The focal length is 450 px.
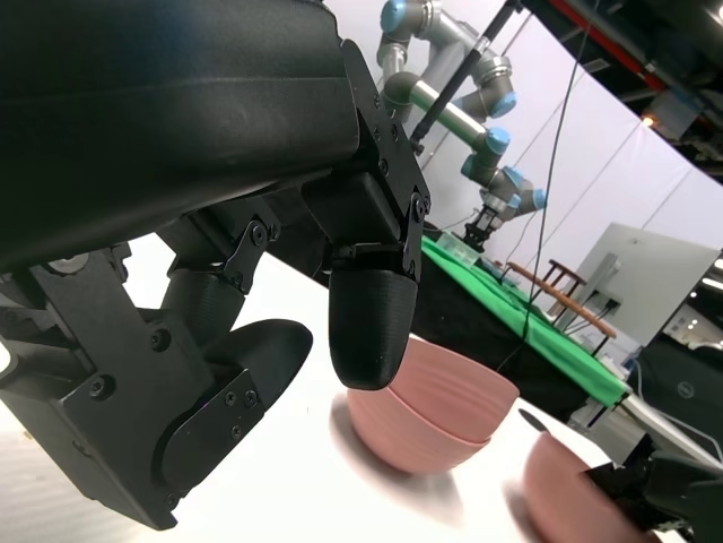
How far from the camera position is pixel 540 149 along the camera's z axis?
2.132 meters

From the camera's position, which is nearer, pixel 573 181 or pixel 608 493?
pixel 608 493

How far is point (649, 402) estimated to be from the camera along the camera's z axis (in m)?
1.402

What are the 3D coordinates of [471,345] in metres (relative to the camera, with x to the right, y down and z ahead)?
(0.245, 0.174, 1.054)

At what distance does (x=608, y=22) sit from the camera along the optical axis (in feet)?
9.467

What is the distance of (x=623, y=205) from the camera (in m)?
2.221

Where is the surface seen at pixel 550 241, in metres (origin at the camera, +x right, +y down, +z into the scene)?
(0.921, -0.151, 2.248)

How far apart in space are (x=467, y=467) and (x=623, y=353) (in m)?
1.668

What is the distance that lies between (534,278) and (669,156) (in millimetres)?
1489

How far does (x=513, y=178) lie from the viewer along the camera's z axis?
141.5 centimetres

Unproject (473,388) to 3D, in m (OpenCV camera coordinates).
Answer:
(0.071, 0.079, 0.301)

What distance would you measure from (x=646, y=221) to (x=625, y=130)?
46.8 centimetres

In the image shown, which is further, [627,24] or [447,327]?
[627,24]

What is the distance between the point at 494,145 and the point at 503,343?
604 mm

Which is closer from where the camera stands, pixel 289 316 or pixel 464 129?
pixel 289 316

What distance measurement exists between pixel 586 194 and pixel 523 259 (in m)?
0.483

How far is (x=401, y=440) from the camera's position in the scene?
0.967 feet

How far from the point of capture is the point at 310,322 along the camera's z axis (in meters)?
0.493

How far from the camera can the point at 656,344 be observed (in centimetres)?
147.0

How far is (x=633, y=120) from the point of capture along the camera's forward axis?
2.121 meters

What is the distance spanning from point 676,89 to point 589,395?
2.895 m

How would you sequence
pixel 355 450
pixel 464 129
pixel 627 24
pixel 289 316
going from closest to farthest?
1. pixel 355 450
2. pixel 289 316
3. pixel 464 129
4. pixel 627 24

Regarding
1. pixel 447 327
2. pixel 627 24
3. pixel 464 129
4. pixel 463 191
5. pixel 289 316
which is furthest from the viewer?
pixel 627 24
